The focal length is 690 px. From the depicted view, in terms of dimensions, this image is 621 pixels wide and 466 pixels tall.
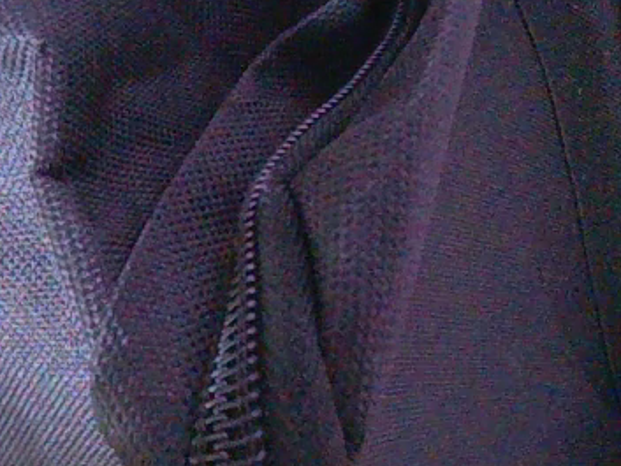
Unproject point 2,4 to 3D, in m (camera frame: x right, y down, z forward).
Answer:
(-0.042, -0.031, 0.089)

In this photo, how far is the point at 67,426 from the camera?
0.094 meters

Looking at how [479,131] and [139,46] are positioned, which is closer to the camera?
[139,46]

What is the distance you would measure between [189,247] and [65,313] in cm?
2.1

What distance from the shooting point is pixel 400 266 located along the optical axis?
8.6cm

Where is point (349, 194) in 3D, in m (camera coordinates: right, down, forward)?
(0.004, -0.005, 0.083)

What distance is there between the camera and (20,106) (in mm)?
88

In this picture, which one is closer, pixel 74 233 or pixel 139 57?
pixel 74 233

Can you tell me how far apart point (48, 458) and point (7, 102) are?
0.052m

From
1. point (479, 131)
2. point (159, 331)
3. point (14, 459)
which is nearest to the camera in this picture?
point (159, 331)

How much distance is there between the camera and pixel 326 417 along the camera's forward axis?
0.074 m

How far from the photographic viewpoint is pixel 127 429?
68 mm

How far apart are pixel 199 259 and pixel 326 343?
17mm

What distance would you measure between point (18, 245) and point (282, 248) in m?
0.037

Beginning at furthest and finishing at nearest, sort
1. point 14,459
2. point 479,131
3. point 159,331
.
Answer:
point 479,131 → point 14,459 → point 159,331

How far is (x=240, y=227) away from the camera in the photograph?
0.267ft

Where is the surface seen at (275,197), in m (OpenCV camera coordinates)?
(-0.004, -0.004, 0.083)

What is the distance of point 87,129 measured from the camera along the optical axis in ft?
0.309

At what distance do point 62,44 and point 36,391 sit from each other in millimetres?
49

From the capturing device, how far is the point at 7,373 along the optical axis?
0.096m

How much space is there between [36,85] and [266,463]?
0.187 ft

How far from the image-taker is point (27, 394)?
0.313ft
